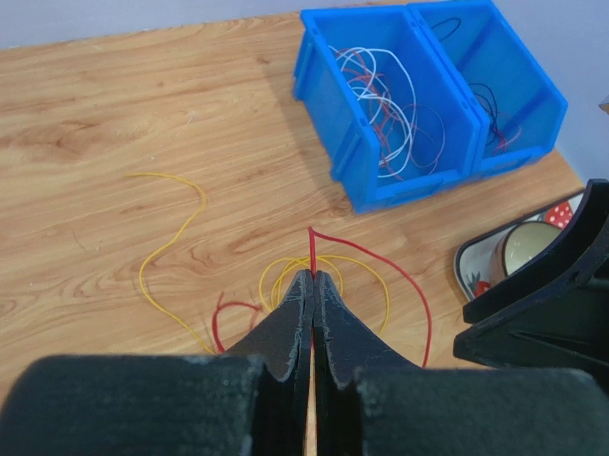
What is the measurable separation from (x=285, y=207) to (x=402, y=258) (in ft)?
0.51

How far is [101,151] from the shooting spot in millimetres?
477

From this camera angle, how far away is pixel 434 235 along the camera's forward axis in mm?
528

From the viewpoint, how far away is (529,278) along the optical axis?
0.26 metres

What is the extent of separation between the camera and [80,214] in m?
0.44

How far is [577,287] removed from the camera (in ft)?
0.64

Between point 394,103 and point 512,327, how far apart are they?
0.38 metres

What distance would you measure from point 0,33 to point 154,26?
0.18 meters

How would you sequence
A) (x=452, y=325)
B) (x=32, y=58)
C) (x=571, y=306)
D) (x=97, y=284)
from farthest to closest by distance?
1. (x=32, y=58)
2. (x=452, y=325)
3. (x=97, y=284)
4. (x=571, y=306)

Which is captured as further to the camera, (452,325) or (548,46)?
(548,46)

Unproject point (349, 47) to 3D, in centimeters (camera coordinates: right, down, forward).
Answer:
(6.0, -24.3, 55.3)

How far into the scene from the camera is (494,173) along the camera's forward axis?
0.56 meters

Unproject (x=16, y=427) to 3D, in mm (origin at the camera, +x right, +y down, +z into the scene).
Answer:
(-21, 15, 30)

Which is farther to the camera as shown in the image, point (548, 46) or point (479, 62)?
point (548, 46)

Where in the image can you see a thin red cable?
(429, 319)

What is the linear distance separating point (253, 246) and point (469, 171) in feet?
0.93

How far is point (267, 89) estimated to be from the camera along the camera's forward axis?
572 millimetres

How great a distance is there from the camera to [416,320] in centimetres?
47.1
